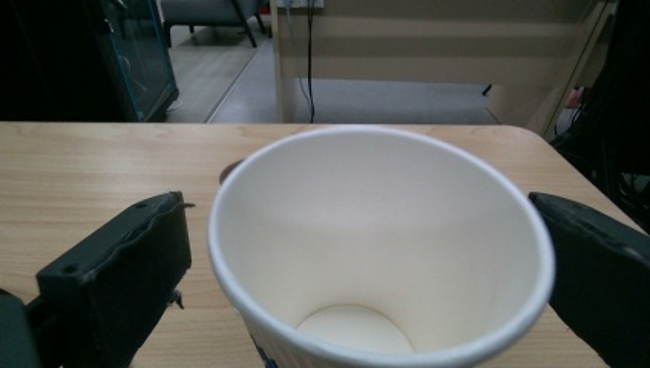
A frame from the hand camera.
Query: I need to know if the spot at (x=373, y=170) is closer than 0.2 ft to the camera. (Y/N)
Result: N
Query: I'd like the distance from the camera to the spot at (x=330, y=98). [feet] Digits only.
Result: 6.7
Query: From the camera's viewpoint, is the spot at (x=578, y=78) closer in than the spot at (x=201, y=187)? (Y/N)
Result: N
